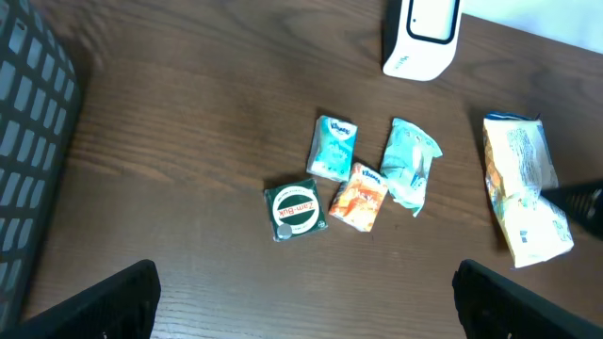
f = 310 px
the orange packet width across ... 5.5 cm
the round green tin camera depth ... 36.2 cm
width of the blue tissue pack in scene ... 5.3 cm
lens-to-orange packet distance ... 37.5 cm
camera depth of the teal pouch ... 39.2 cm
